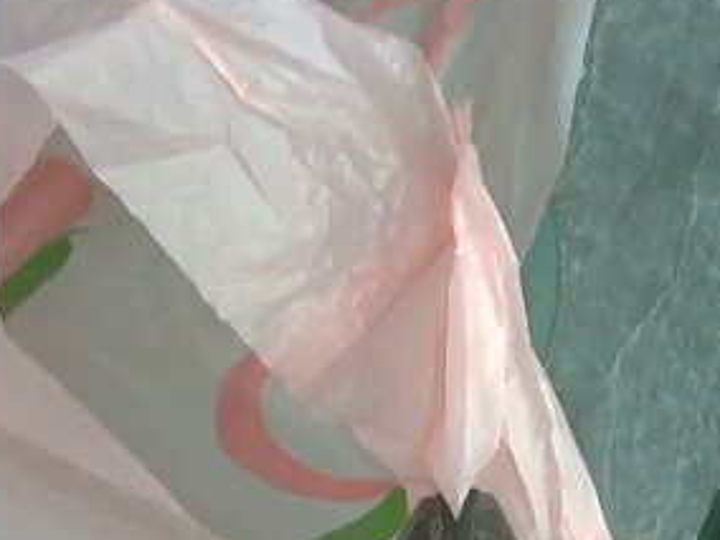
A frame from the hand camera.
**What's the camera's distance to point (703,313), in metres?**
Approximately 0.467 metres

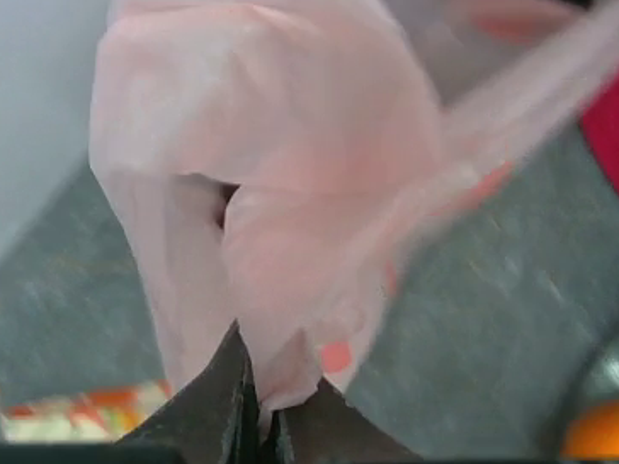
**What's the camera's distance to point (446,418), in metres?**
Approximately 0.413 metres

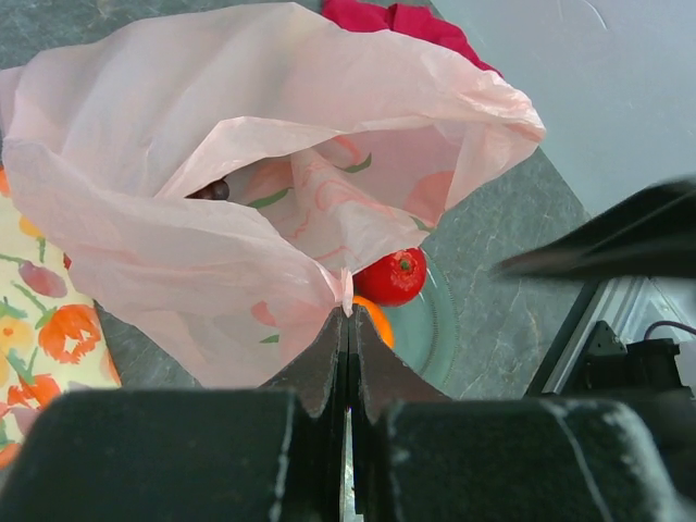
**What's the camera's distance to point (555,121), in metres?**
Approximately 0.732 metres

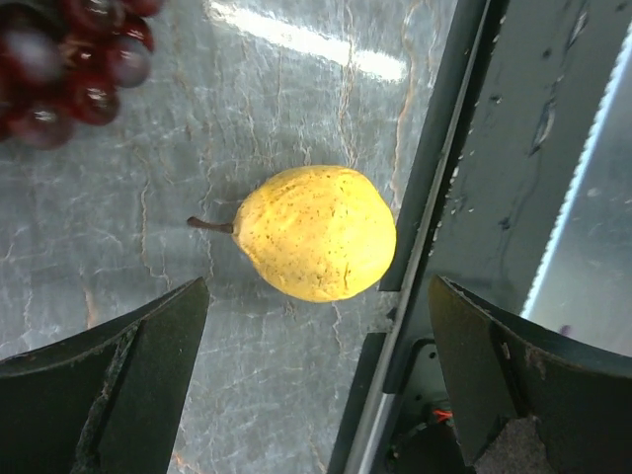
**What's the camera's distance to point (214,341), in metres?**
Approximately 0.247 metres

